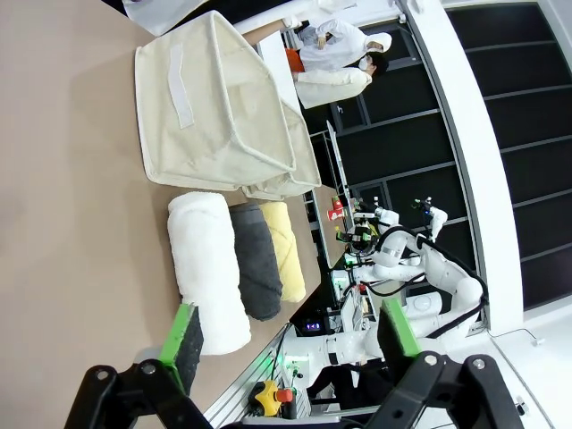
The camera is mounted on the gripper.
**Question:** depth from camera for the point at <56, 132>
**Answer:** About 0.9 feet.

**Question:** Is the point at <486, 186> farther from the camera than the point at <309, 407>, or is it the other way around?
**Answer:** The point at <486, 186>.

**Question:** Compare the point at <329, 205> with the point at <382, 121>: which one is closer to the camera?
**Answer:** The point at <329, 205>.

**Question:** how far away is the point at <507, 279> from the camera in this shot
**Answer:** About 11.1 feet.

